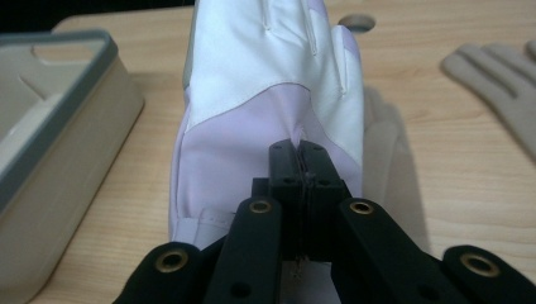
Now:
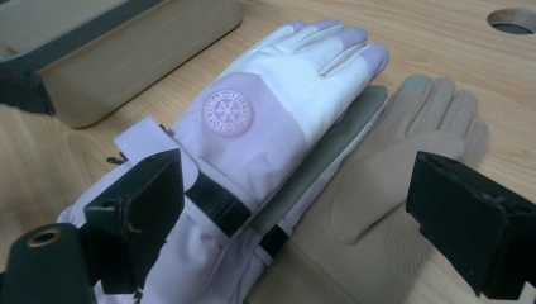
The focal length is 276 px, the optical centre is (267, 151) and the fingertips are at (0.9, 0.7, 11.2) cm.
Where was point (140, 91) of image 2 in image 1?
[81, 219]
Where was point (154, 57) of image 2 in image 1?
[83, 176]
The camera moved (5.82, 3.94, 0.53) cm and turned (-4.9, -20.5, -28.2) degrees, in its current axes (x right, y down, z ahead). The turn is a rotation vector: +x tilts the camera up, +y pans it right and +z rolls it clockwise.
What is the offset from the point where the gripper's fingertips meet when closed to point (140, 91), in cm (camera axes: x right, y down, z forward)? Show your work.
In image 1: (81, 219)
Lens distortion: small
With the camera's turn undone = (81, 219) rotated by (4.9, 20.5, 28.2) degrees = (196, 128)
Shift in x = 196 - 140 = 56 px
Pixels from centre = 196 - 267 = -71 px
Depth = (focal length × move right - pixels from centre × move ahead) / shift = (276 × 5.82 - (-71) × 0.53) / 56 = (1606.32 - (-37.63)) / 56 = 1643.95 / 56 = 29.4 cm
Right of the camera = (x - centre x) × depth / focal length = (140 - 267) × 29.4 / 276 = -13.5 cm
Down from the camera = (y - centre y) × depth / focal length = (91 - 151) × 29.4 / 276 = -6.4 cm
Offset = (right, down, depth) - fingertips = (-13.5, -6.4, 29.4) - (0.9, 0.7, 11.2) = (-14.4, -7.1, 18.2) cm
Would the fingertips close on that exact spot? no
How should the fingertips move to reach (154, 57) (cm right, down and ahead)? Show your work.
In image 1: (83, 176)
Lens distortion: small
With the camera's turn undone = (83, 176) rotated by (4.9, 20.5, 28.2) degrees = (212, 96)
Shift in x = 212 - 154 = 58 px
Pixels from centre = 212 - 267 = -55 px
Depth = (focal length × move right - pixels from centre × move ahead) / shift = (276 × 5.82 - (-55) × 0.53) / 58 = (1606.32 - (-29.15)) / 58 = 1635.47 / 58 = 28.2 cm
Right of the camera = (x - centre x) × depth / focal length = (154 - 267) × 28.2 / 276 = -11.5 cm
Down from the camera = (y - centre y) × depth / focal length = (57 - 151) × 28.2 / 276 = -9.6 cm
Offset = (right, down, depth) - fingertips = (-11.5, -9.6, 28.2) - (0.9, 0.7, 11.2) = (-12.4, -10.3, 17.0) cm
Would the fingertips close on that exact spot? no
